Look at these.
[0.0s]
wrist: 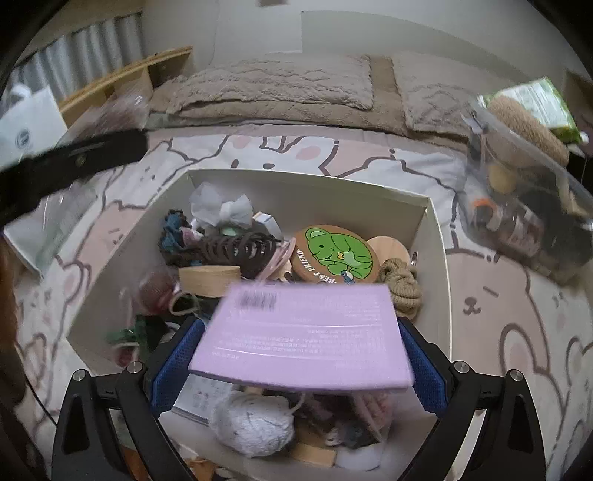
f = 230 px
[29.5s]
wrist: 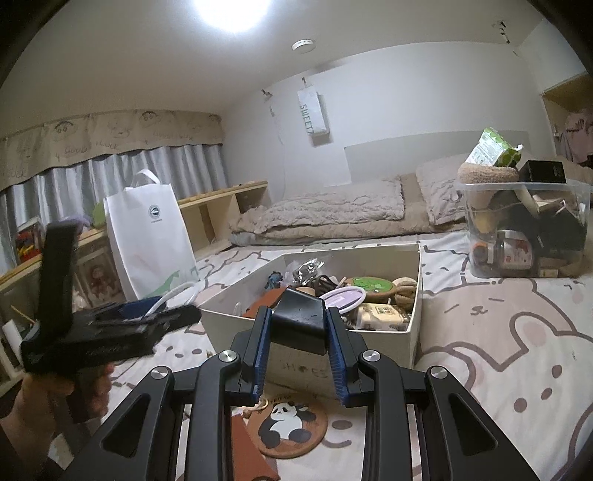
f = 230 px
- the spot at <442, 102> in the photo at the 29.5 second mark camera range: 83.8 centimetres
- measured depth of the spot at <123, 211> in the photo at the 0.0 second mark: 38.3 centimetres
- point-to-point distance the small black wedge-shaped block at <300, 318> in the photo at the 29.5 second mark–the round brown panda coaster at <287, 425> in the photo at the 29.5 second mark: 18.9 centimetres
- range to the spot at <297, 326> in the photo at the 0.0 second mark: 10.2 centimetres
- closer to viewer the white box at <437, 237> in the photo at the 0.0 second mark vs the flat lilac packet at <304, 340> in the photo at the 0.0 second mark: the flat lilac packet
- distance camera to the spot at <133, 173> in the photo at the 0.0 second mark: 46.9 centimetres
